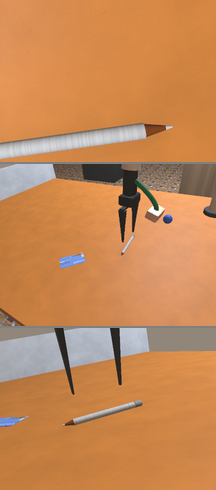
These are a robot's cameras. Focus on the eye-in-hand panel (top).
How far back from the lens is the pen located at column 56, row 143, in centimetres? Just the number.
16.0
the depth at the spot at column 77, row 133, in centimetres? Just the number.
16.4
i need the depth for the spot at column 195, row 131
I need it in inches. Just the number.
7.0
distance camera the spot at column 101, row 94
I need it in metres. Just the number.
0.163
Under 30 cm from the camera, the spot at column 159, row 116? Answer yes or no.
yes
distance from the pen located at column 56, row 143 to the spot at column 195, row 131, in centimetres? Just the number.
9.2
